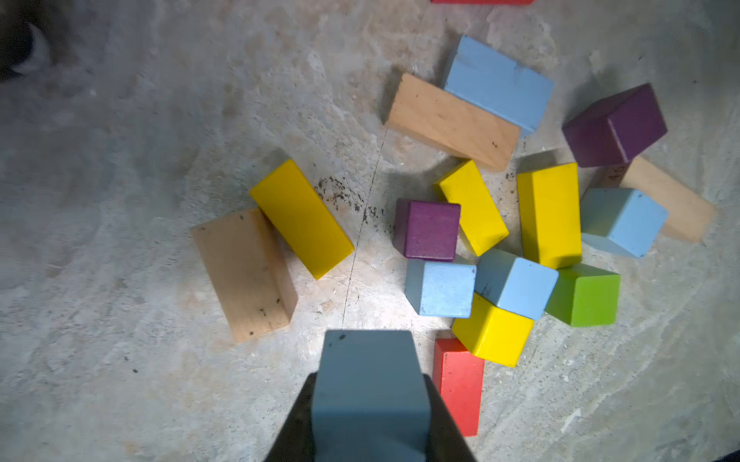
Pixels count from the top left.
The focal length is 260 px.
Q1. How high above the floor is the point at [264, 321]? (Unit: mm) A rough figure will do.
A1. 30 millimeters

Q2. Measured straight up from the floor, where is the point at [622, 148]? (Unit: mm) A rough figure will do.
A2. 29 millimeters

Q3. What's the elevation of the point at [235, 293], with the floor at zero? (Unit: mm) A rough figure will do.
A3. 30 millimeters

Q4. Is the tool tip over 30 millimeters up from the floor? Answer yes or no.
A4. yes

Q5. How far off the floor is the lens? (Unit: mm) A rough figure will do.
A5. 161 millimeters

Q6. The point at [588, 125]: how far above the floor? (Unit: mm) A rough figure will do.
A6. 17 millimeters

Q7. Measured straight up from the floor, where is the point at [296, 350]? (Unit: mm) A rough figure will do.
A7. 0 millimeters

